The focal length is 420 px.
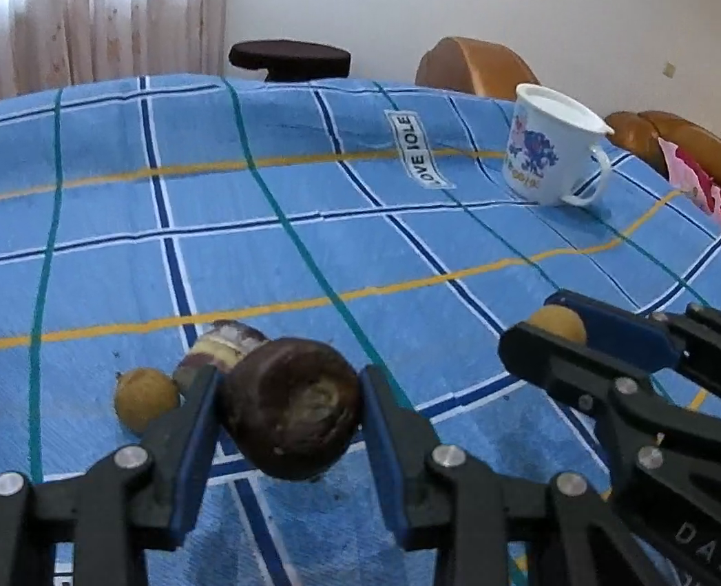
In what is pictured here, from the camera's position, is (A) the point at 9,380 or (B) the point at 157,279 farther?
(B) the point at 157,279

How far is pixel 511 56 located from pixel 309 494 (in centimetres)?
155.4

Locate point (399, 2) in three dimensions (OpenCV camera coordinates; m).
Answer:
(0.285, -1.593, 1.933)

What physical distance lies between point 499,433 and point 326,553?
0.092m

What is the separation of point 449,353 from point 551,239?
0.594 feet

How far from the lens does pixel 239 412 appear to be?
0.328 feet

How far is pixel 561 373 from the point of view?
113mm

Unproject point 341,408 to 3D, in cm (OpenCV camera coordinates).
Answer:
(-0.4, 3.0, 10.6)

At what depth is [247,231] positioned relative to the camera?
25.3 centimetres

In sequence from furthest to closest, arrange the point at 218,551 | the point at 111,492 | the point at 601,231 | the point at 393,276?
the point at 601,231 → the point at 393,276 → the point at 218,551 → the point at 111,492

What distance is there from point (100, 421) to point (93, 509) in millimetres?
101

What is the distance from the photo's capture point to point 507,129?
0.434 meters

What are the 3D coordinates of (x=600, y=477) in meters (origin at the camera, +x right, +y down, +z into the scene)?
(0.116, 0.086, 0.161)

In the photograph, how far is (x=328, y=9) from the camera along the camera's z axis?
1976 mm

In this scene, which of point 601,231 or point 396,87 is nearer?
point 601,231

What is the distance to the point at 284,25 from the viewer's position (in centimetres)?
203.0

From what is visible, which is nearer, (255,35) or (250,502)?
(250,502)

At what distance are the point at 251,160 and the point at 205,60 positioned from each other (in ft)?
6.814

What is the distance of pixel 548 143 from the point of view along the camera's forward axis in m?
0.339

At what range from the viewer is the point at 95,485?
2.40 inches

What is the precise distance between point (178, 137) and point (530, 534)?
332 millimetres

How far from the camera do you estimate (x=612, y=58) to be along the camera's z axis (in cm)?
198.6

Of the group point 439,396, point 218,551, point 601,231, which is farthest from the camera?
point 601,231
